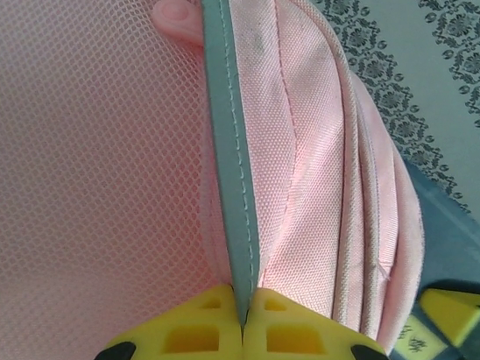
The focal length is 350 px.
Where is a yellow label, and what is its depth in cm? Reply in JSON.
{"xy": [418, 345], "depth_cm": 27.6}
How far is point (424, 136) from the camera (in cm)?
58.8
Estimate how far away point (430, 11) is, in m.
0.49
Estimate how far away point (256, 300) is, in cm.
8.2
